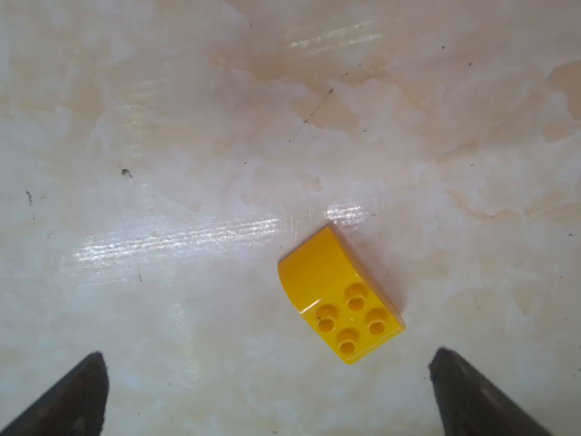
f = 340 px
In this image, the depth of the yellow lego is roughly 15.0 centimetres.
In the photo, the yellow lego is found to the right of the gripper.
